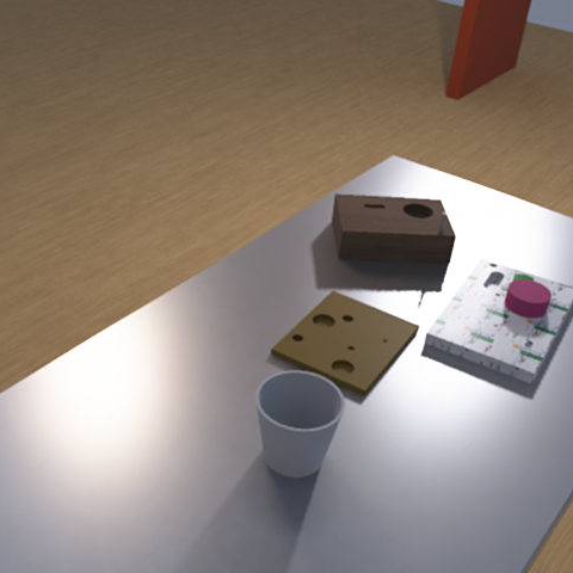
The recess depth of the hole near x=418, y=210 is 0.016 m.
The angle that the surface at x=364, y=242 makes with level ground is 90°.
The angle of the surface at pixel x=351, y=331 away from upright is 90°.
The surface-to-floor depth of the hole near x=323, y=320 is 0.007 m.
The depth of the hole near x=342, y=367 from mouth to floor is 0.006 m.
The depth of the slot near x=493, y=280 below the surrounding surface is 0.011 m.
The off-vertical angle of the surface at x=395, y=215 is 90°.
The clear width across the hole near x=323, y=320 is 0.029 m.
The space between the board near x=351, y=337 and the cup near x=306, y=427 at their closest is 0.094 m.
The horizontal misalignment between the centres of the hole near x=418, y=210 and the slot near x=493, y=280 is 0.156 m.
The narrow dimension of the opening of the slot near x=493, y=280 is 0.019 m.
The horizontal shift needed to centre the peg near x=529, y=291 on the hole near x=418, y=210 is 0.219 m.
